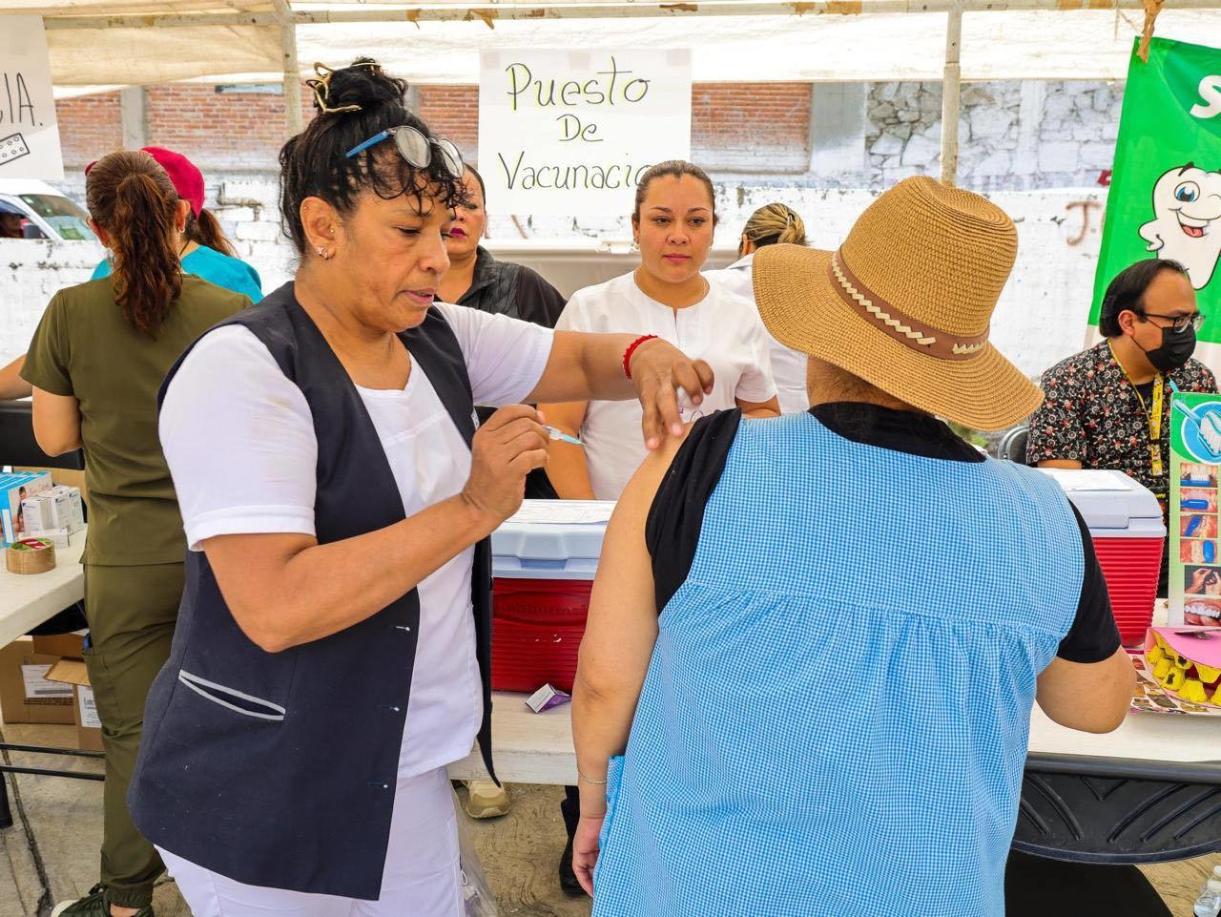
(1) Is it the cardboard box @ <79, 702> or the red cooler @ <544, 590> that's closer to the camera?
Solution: The red cooler.
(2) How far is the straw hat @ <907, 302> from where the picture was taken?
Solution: 189 cm.
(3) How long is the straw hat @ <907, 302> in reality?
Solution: 38 cm.
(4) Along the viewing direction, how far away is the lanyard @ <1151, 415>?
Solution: 353 cm.
